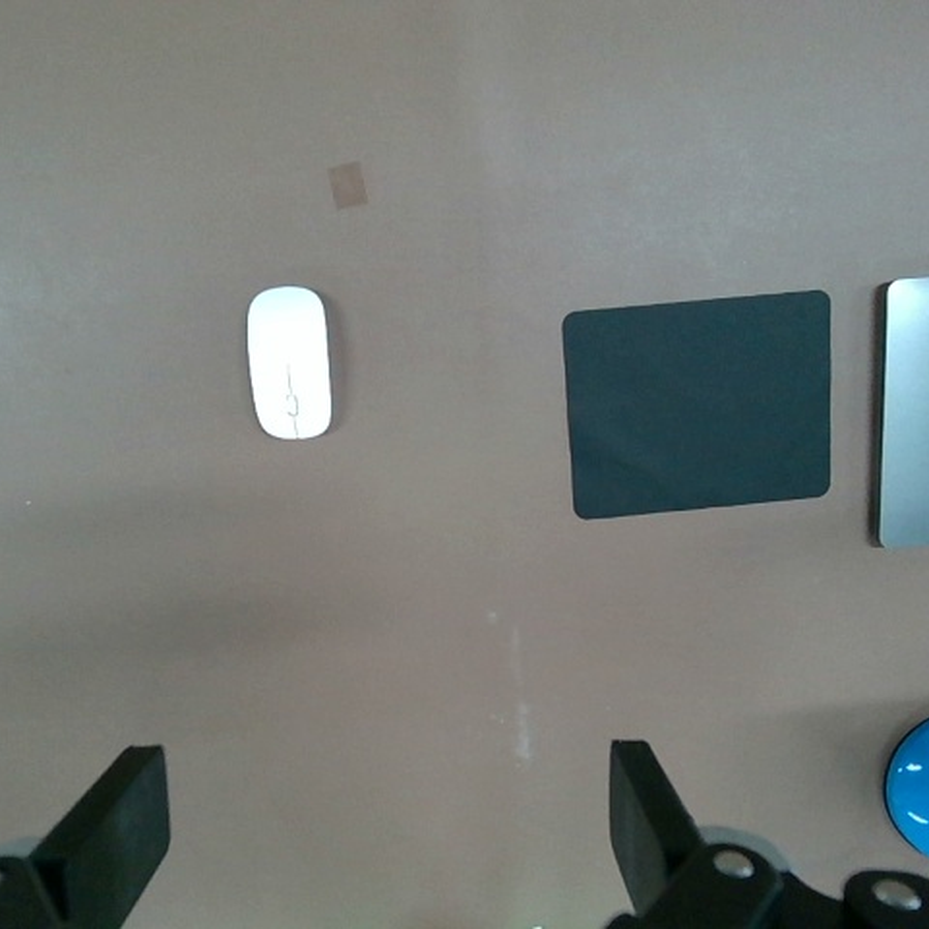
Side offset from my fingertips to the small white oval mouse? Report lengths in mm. left: 103 millimeters
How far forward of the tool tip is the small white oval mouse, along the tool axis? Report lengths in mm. 411 millimeters
